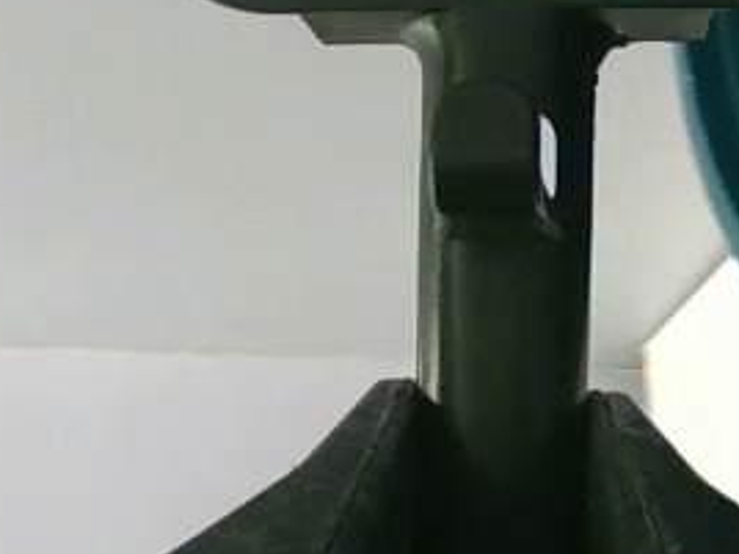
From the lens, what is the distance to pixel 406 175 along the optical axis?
768 mm

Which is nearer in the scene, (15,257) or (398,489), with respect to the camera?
(398,489)

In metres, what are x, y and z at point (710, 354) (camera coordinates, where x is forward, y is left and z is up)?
(0.871, -0.282, -0.064)

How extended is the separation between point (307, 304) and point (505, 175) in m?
0.85

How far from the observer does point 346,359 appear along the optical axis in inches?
42.31

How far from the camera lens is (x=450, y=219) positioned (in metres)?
0.13

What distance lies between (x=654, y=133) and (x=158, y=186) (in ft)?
1.13

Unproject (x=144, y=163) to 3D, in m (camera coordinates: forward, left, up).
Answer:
(0.761, 0.149, 0.077)

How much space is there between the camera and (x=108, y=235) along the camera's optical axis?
0.85 m

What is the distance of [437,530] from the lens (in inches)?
5.14

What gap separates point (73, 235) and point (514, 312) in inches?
30.07

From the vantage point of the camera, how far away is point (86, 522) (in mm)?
992

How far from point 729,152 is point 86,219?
69.4 cm

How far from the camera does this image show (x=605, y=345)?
41.29 inches

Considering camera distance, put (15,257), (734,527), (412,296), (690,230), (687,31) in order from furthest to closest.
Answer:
(412,296) → (15,257) → (690,230) → (687,31) → (734,527)

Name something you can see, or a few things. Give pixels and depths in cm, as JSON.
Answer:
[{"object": "black slotted scoop", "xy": [505, 329], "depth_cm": 13.0}]

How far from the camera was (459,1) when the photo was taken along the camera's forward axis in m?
0.14
